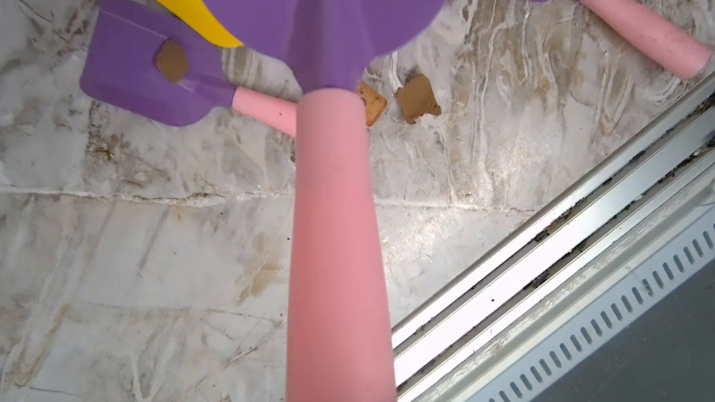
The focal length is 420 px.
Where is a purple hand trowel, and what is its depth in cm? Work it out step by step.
Position in the image: (124, 78)
Edge pixels: (175, 126), (206, 41)
Size in pixels = √((206 - 175)² + (126 - 41)²) = 90 px
Physical size ≈ 6.1 cm
Depth = focal length × physical size / size in pixels = 420 × 6.1 / 90 = 28.5 cm
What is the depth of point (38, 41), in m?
0.299
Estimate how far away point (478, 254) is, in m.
0.354
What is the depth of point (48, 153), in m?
0.311
